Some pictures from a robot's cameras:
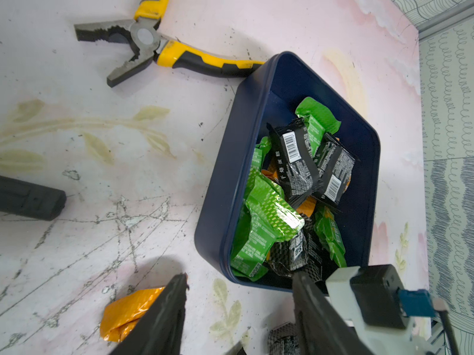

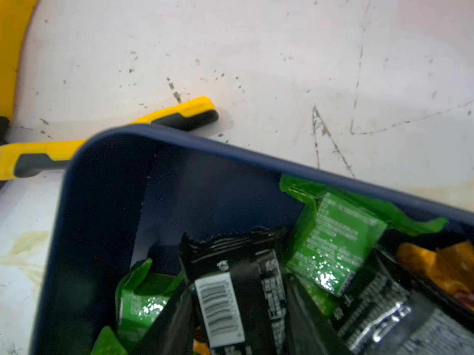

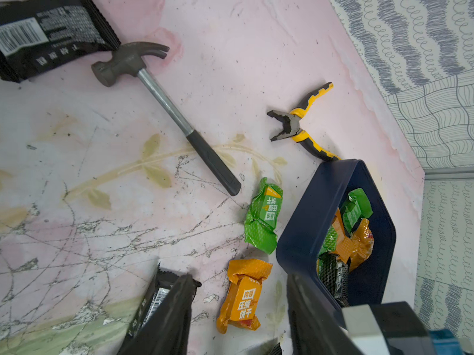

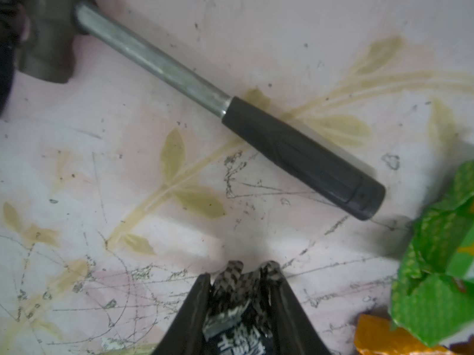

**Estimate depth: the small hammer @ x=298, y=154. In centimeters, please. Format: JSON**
{"estimate_cm": 8.5}

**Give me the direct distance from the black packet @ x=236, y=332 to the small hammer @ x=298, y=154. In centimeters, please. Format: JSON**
{"estimate_cm": 7.1}

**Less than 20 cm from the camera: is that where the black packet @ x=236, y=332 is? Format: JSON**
{"estimate": true}

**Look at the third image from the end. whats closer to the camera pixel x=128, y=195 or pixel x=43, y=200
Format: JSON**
{"estimate": "pixel x=128, y=195"}

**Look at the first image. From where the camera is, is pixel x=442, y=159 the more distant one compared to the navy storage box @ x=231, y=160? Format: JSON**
{"estimate": true}

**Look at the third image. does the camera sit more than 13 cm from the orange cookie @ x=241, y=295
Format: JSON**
{"estimate": true}

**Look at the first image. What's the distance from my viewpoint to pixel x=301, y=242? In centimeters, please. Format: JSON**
{"estimate_cm": 19.4}

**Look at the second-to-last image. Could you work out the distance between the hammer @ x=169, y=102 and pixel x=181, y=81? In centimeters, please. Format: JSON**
{"estimate_cm": 3.5}

